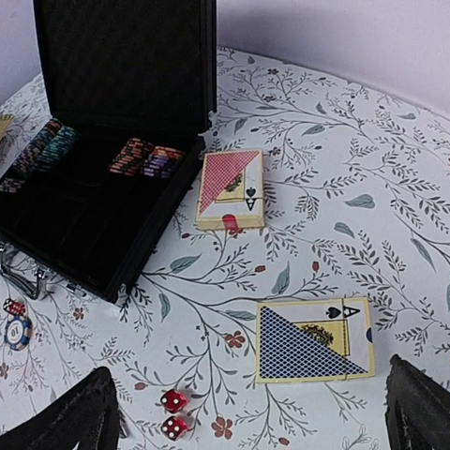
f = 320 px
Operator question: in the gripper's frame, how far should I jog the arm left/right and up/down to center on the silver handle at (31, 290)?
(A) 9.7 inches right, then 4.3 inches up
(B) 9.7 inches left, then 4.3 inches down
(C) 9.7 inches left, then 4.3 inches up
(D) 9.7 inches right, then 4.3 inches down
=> B
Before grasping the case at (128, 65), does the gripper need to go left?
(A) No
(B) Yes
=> B
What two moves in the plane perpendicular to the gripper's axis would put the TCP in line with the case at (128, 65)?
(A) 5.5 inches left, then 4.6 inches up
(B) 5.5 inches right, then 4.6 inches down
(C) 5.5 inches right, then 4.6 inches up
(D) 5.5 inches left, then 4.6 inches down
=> A
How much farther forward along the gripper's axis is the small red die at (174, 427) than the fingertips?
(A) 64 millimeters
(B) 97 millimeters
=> A
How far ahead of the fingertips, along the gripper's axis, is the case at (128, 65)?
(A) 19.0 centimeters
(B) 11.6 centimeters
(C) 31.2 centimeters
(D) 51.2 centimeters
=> C
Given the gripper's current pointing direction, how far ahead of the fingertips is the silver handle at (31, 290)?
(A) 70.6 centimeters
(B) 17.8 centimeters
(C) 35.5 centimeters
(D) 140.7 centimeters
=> B
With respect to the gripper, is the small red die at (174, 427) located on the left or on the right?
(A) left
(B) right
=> A
